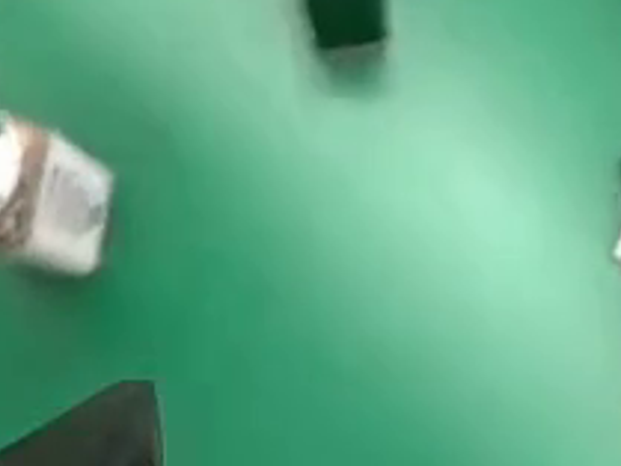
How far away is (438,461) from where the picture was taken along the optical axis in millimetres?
363

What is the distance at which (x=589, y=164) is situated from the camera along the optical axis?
376mm

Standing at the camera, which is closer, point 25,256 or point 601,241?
point 25,256

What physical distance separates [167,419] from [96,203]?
88 mm

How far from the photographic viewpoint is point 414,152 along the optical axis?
0.385 m

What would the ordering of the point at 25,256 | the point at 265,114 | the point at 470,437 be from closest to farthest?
the point at 25,256, the point at 470,437, the point at 265,114

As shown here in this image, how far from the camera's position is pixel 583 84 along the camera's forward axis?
0.382m

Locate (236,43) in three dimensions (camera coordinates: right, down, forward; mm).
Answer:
(-30, -78, 401)

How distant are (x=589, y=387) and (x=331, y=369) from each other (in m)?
0.099

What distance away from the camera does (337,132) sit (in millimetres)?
390

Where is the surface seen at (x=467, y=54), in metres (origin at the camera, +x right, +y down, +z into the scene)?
(0.064, -0.072, 0.390)

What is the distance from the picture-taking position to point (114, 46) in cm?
40.7

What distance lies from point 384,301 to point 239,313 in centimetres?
5.7

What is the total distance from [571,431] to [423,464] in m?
0.058

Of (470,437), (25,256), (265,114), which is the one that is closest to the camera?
(25,256)

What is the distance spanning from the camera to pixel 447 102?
0.387 m

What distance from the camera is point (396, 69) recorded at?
392 mm

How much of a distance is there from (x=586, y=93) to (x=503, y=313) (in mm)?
95

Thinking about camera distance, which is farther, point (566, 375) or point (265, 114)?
point (265, 114)

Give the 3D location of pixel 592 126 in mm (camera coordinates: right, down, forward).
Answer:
(113, -42, 379)

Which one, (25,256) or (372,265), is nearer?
(25,256)

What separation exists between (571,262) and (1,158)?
0.693ft

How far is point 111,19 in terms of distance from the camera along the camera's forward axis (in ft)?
1.343
